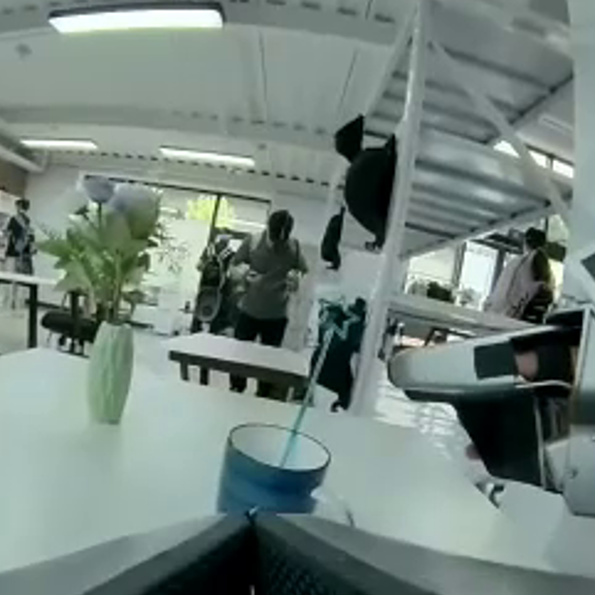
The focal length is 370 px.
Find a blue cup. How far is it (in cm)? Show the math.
Pixel: (272, 480)
Opposite edges: (223, 469), (327, 469)
Size in the image = 327 - 223 = 104 px
Physical size ≈ 7.3 cm
Depth = focal length · physical size / size in the image = 370 · 7.3 / 104 = 26.0 cm
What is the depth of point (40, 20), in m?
2.35
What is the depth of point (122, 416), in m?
0.49
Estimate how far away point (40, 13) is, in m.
2.34
